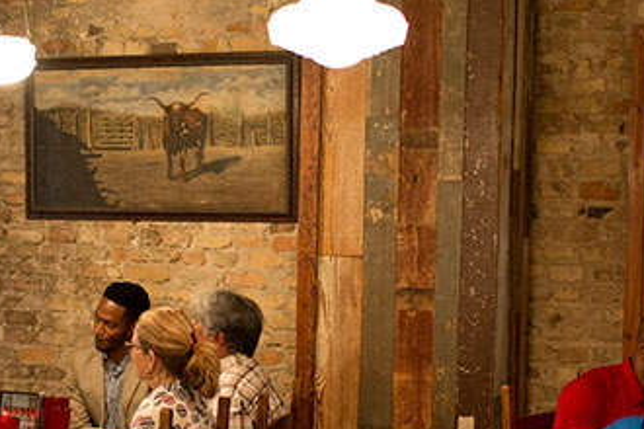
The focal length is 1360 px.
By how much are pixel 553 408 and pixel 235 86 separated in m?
2.00

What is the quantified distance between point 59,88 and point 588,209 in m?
2.53

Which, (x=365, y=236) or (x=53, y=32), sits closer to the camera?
(x=365, y=236)

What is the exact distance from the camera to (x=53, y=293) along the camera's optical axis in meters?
6.50

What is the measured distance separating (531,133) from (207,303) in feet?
5.70

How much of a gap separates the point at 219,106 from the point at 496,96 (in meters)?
1.47

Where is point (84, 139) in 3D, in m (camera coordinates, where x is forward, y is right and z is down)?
(6.43, -1.12, -0.35)

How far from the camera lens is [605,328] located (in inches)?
227

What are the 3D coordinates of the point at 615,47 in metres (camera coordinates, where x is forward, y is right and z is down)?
(5.79, 1.22, -0.69)

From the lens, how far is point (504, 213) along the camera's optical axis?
5305mm

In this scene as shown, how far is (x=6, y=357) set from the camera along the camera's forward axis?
6.56 metres

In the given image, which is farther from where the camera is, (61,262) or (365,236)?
(61,262)

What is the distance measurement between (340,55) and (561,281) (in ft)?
7.19

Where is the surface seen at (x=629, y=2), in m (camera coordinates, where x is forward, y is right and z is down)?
(5.77, 1.27, -0.87)

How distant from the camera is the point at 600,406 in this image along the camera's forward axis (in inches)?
180

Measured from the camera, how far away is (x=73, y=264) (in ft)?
21.2

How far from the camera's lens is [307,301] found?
18.1 ft

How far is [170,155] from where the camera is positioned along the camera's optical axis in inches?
246

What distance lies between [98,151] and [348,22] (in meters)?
2.73

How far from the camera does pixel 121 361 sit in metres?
5.71
